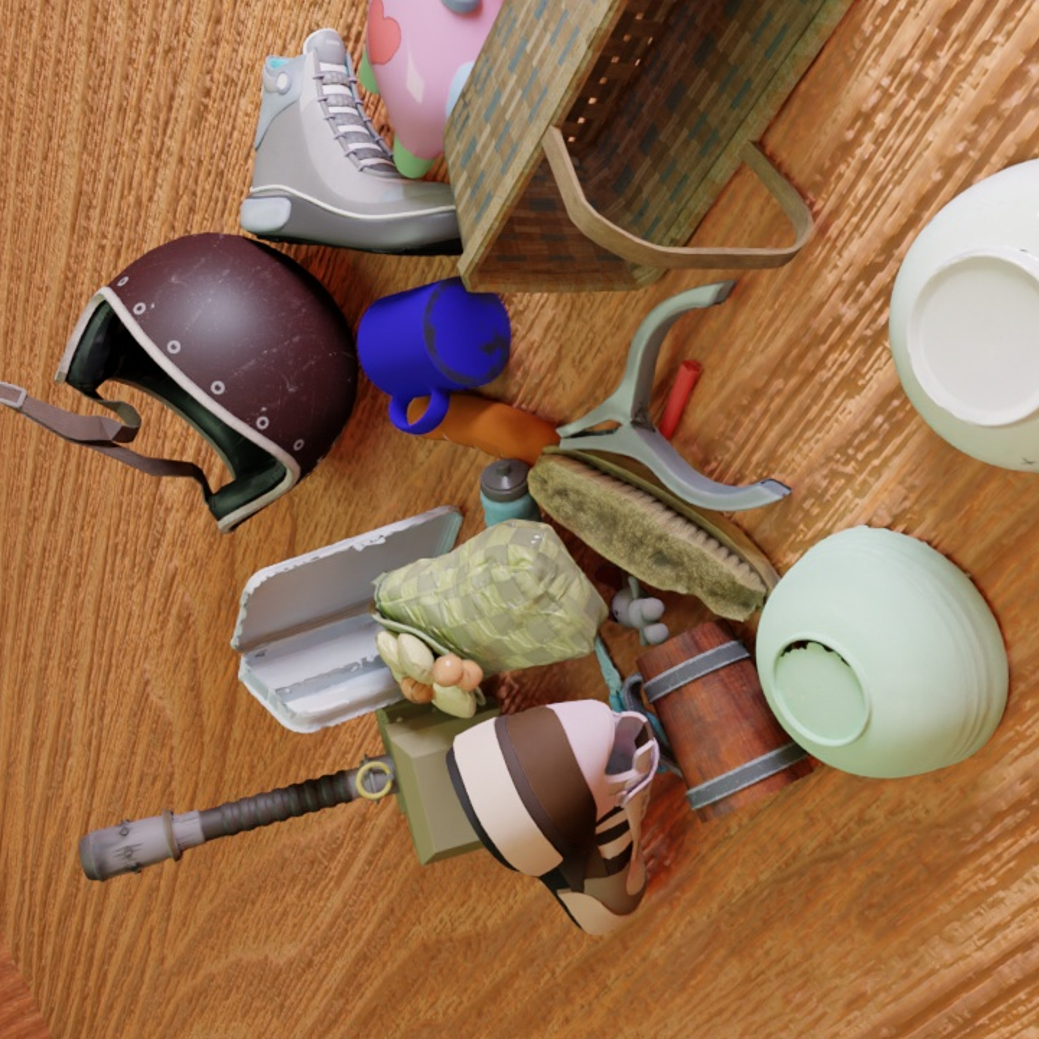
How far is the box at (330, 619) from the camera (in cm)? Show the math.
Edges: (236, 619), (455, 543)
Real size ≈ 17.8 cm
Apparent size = √((455 − 236)² + (619 − 543)²) = 232 px
Focal length ≈ 1320 px
Depth = focal length × real size ÷ apparent size = 1320 × 17.8 ÷ 232 = 101.3 cm
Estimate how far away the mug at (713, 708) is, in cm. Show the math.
Edges: (678, 635), (759, 799)
Real size ≈ 12.0 cm
Apparent size = √((759 − 678)² + (799 − 635)²) = 183 px
Depth = focal length × real size ÷ apparent size = 1320 × 12.0 ÷ 183 = 86.6 cm
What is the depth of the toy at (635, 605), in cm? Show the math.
Edges: (614, 592), (669, 636)
Real size ≈ 4.8 cm
Apparent size = √((669 − 614)² + (636 − 592)²) = 70 px
Depth = focal length × real size ÷ apparent size = 1320 × 4.8 ÷ 70 = 90.5 cm
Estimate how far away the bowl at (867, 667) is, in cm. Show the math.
Edges: (754, 651), (1006, 651)
Real size ≈ 14.5 cm
Apparent size = 1006 − 754 = 252 px
Depth = focal length × real size ÷ apparent size = 1320 × 14.5 ÷ 252 = 76.0 cm
